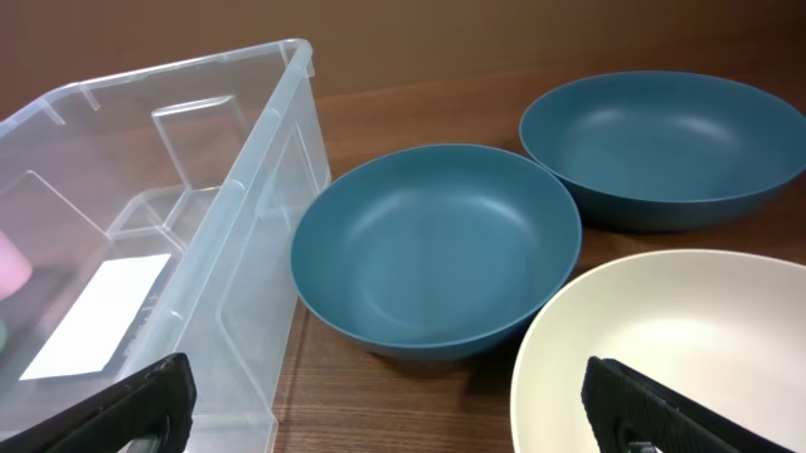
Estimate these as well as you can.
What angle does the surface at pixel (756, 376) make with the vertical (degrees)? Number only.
86

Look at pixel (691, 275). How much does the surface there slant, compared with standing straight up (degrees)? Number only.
25

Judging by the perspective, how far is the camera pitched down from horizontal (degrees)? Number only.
41

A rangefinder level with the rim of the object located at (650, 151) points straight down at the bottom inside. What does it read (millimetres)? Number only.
45

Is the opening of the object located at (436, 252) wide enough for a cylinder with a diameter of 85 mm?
Yes

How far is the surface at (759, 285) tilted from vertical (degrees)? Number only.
22

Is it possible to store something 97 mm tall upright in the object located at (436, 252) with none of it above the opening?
No

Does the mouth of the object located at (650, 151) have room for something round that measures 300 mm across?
No

